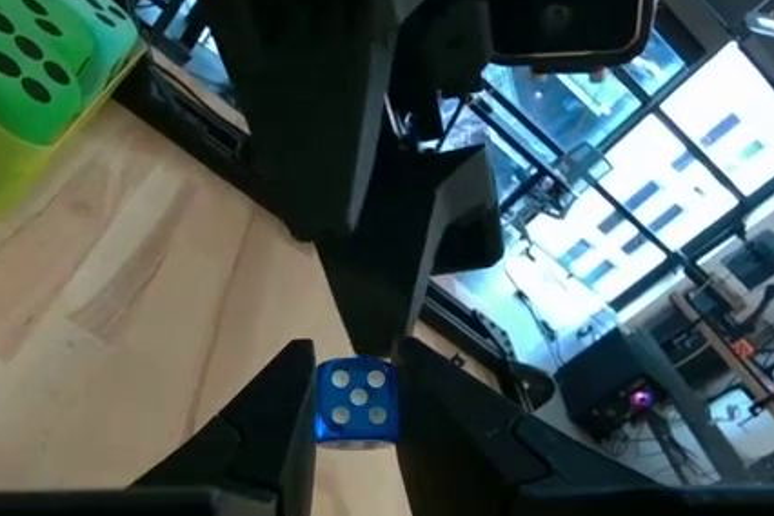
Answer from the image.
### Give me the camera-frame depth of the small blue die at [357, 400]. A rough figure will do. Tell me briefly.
Close to 4 in.

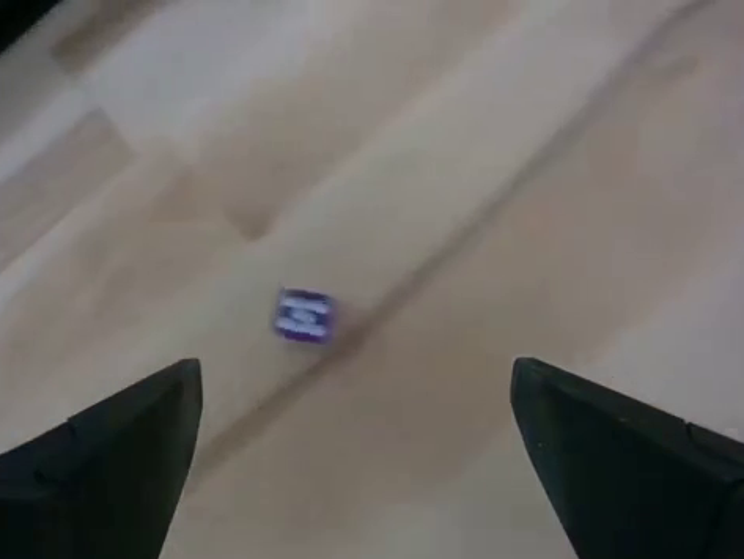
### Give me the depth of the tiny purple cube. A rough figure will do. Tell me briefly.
Close to 5 in.

